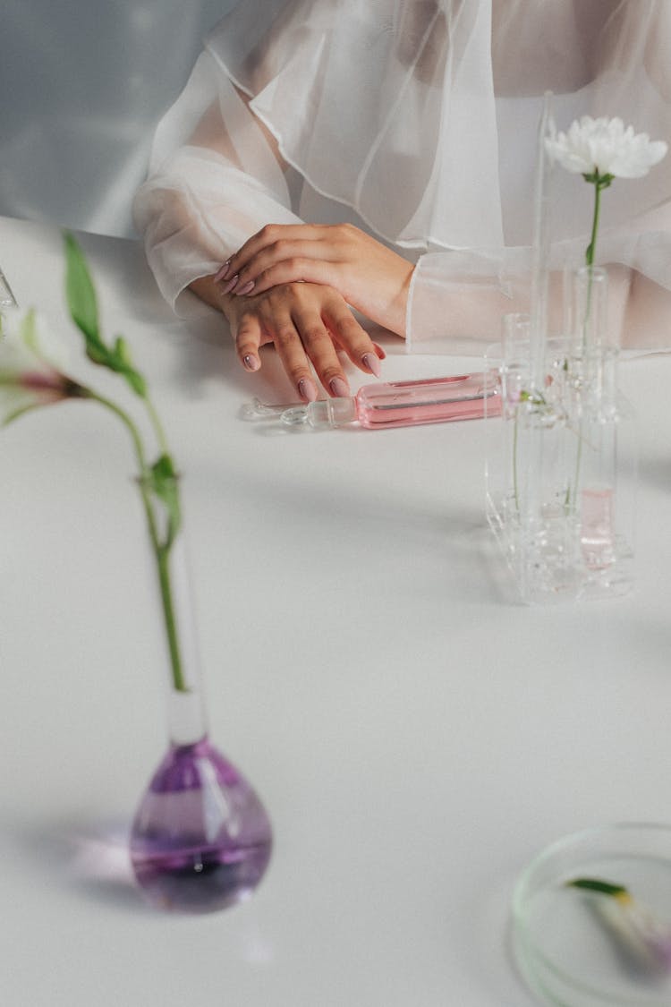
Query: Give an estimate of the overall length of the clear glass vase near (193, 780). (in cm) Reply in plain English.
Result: Roughly 20.7 centimetres.
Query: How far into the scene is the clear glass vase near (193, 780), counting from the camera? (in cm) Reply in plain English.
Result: Looks like 87.4 centimetres.
